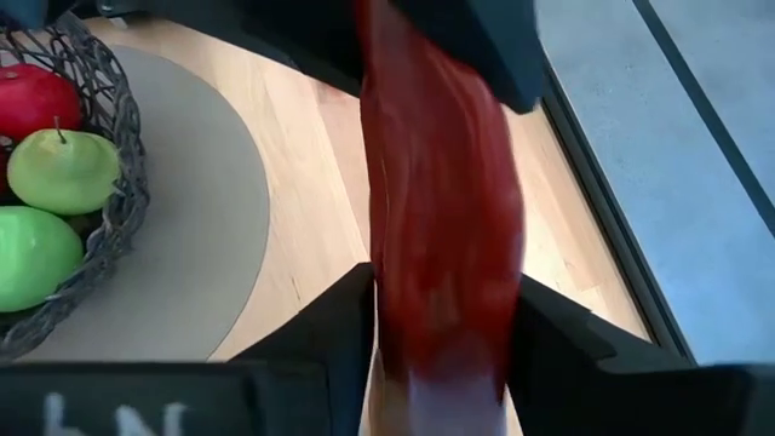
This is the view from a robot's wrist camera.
[request] How far to the left or right of where the gripper is pointing is the fruit at [41, 252] (meters)?
[reply] left 0.271
[request] vertical distance from gripper axis to the red chili at [448, 223] (tool frame) (meters)?
[reply] up 0.028
